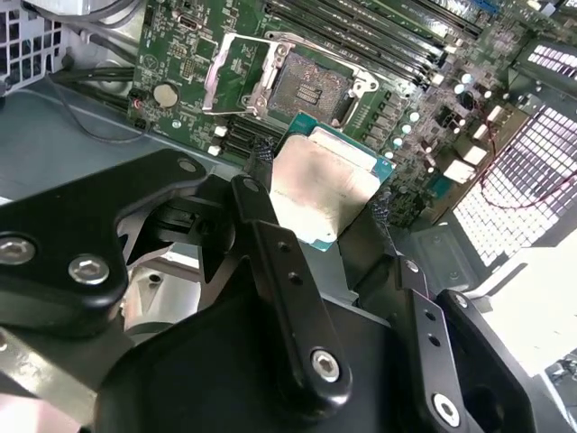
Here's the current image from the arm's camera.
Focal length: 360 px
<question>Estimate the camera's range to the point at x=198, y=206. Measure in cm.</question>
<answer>10.1</answer>
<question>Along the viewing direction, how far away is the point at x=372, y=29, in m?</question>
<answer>0.276</answer>
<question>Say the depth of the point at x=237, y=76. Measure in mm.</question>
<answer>301</answer>
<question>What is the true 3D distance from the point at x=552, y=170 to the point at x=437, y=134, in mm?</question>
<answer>102</answer>
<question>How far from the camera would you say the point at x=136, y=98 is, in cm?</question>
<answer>30.7</answer>
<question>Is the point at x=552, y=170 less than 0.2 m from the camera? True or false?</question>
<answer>false</answer>
